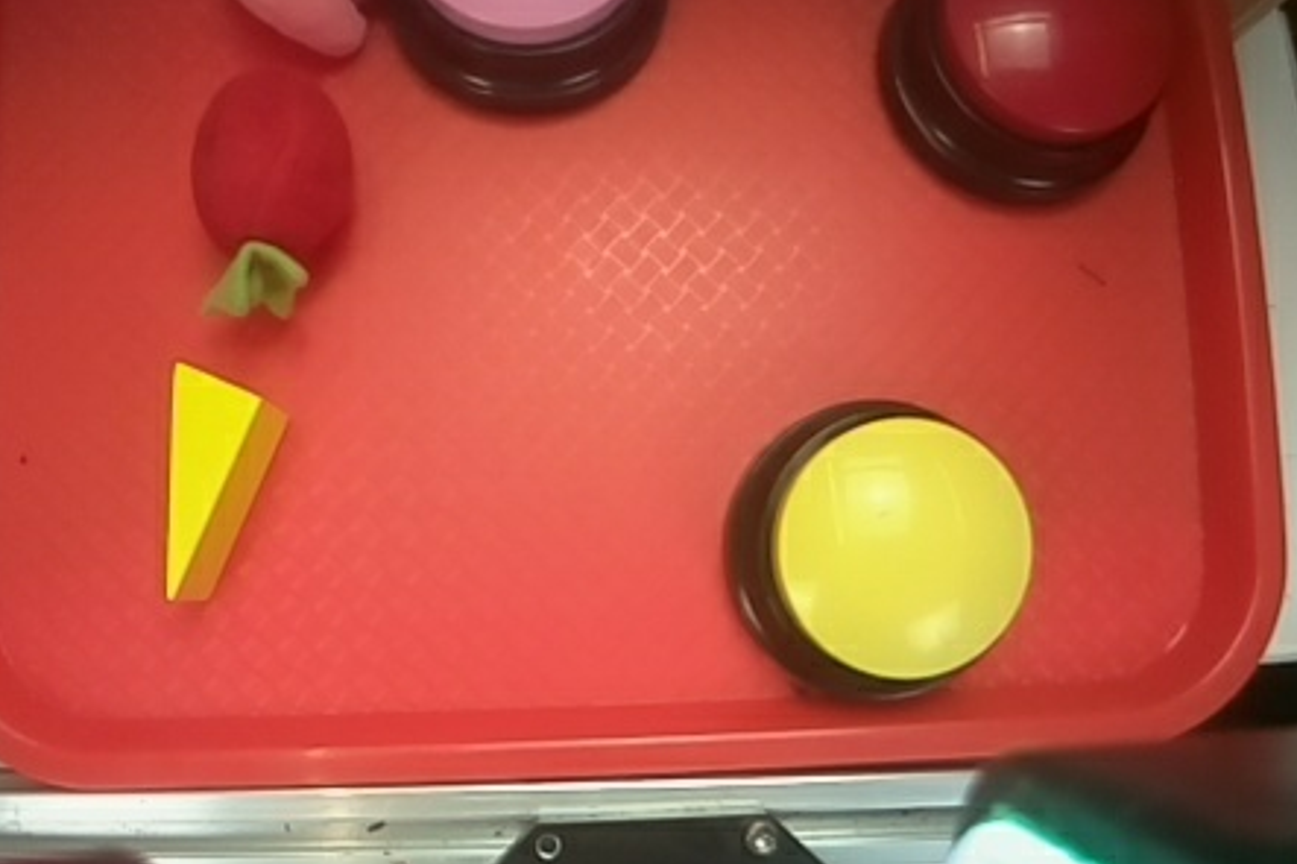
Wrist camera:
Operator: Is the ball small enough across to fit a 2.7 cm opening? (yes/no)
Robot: No
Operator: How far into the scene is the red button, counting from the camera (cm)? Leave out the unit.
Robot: 26.1
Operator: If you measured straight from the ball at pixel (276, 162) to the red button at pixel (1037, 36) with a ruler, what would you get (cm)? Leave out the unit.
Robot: 21.3
